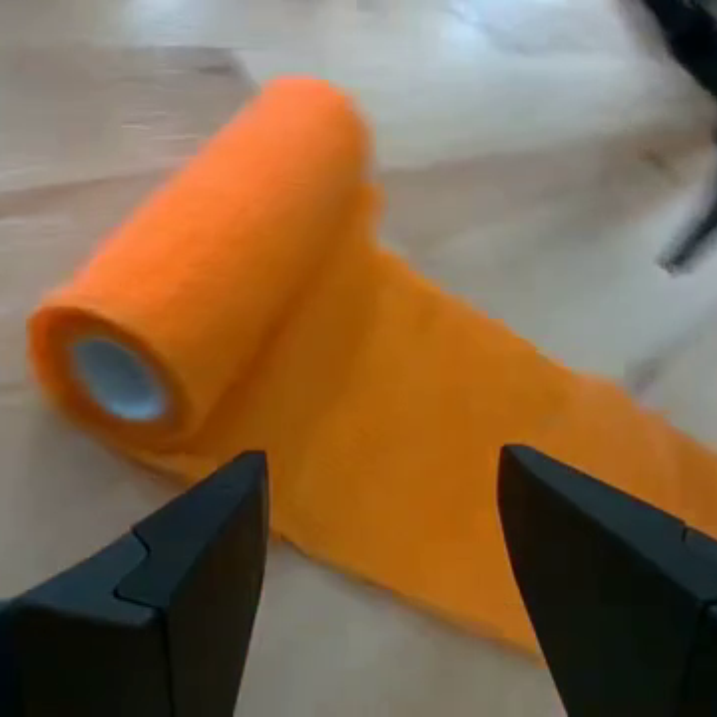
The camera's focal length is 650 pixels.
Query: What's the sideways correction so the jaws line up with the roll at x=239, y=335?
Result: 2.5 centimeters left
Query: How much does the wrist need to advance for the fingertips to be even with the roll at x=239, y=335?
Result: about 2.6 centimeters
